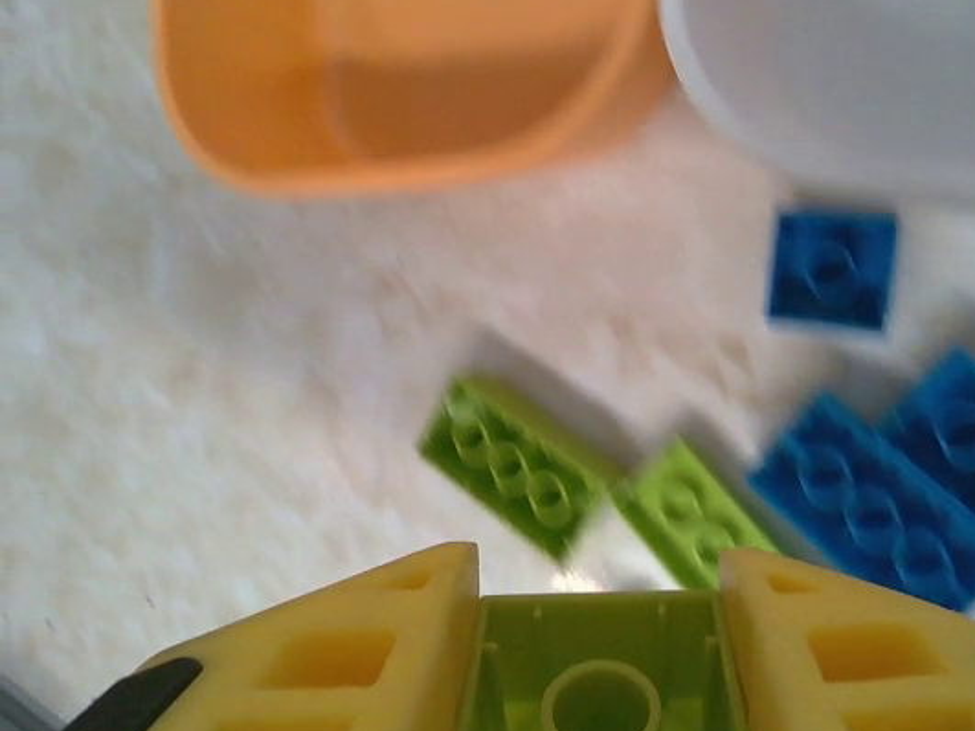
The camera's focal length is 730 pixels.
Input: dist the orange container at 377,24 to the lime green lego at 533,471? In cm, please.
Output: Approximately 17 cm.
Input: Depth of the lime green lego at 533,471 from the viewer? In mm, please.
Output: Approximately 228 mm.
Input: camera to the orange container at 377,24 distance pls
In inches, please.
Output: Approximately 10 in.
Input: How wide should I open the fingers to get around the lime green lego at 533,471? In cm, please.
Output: Approximately 4 cm.
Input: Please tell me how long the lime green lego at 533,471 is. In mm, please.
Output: Approximately 59 mm.
